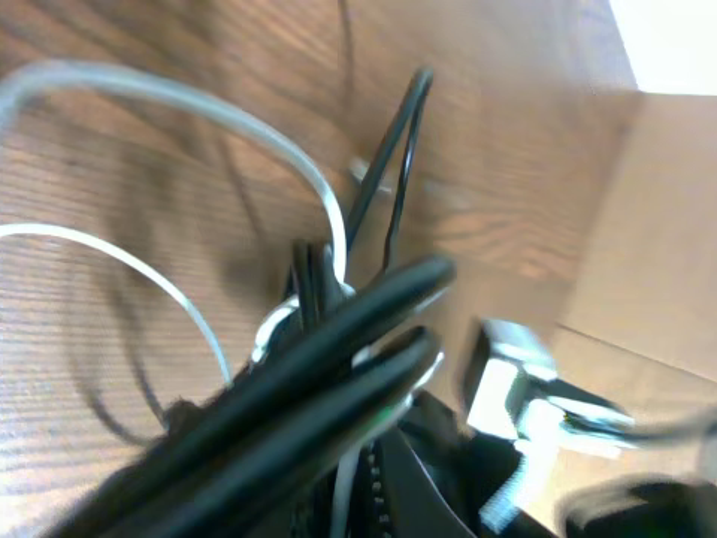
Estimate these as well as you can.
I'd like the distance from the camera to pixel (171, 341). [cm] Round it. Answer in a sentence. From the lens, pixel (171, 341) is about 26 centimetres away.
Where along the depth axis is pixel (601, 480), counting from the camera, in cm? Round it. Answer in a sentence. The z-distance from the camera to pixel (601, 480) is 77 centimetres.
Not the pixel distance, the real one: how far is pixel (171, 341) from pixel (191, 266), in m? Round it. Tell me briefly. Straight-line distance, pixel (171, 341) to pixel (191, 266): 0.04 metres.
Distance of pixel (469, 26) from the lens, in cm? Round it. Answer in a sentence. The z-distance from the camera to pixel (469, 26) is 38 centimetres.
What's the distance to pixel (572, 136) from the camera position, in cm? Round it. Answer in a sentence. The distance between the lens and pixel (572, 136) is 63 centimetres.
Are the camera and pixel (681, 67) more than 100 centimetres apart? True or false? false
